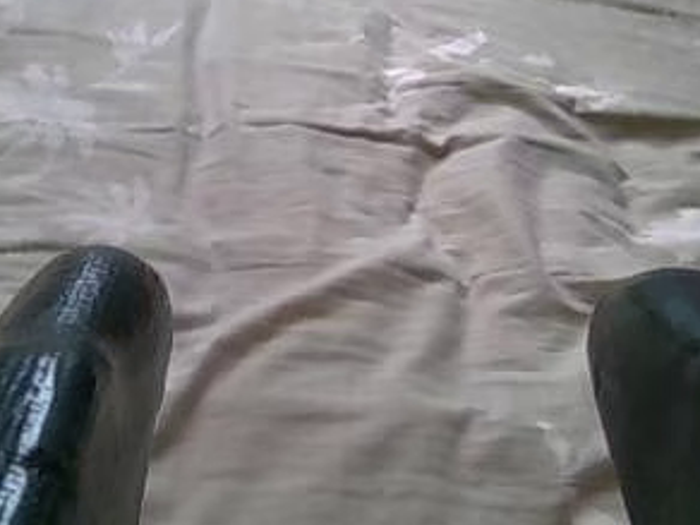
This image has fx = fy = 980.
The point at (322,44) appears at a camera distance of 69.6 centimeters.
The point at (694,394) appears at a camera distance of 8.0 centimeters.
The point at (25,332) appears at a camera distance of 7.9 centimeters.
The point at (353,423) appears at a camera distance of 43.9 centimeters.
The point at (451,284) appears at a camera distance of 53.1 centimeters.
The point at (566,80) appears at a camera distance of 73.8 centimeters.
